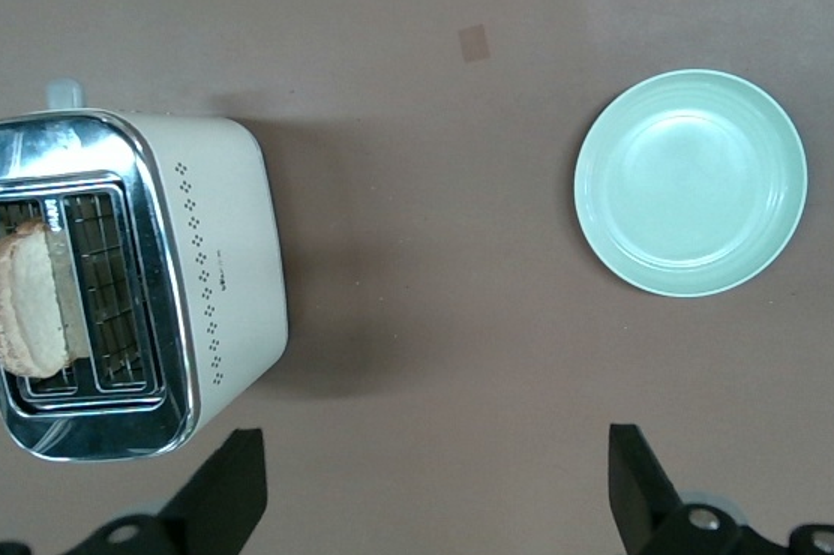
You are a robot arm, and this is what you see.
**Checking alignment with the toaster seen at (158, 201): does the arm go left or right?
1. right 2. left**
2

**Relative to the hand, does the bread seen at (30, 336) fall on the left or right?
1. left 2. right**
1

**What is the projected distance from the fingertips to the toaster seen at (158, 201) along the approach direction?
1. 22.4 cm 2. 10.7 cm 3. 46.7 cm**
1

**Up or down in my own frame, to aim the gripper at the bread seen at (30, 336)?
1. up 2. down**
2

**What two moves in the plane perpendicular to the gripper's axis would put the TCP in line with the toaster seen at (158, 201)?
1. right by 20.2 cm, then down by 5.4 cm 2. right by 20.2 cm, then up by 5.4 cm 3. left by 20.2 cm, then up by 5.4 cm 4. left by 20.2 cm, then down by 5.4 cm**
3

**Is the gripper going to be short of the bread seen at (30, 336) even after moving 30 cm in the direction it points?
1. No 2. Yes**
1

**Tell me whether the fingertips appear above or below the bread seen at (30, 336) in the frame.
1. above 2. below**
2

